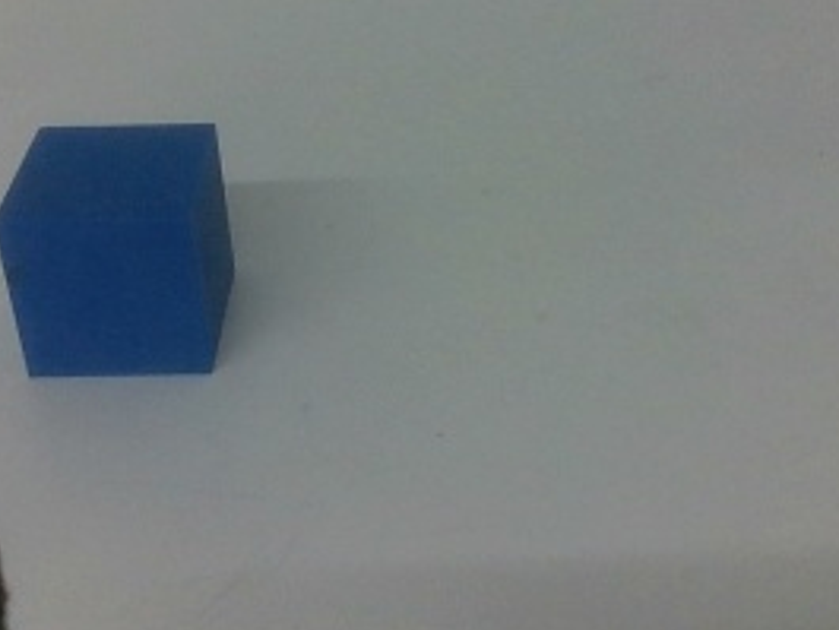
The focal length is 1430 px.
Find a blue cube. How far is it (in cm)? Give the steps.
Location: (112, 213)
Endpoints: (111, 129), (117, 376)
Apparent size = sqrt((117 - 111)**2 + (376 - 129)**2) = 247 px
Actual size ~ 6.8 cm
Depth = focal length * actual size / apparent size = 1430 * 6.8 / 247 = 39.4 cm
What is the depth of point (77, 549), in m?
0.338
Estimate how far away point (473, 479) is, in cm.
35.2
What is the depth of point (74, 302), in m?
0.378
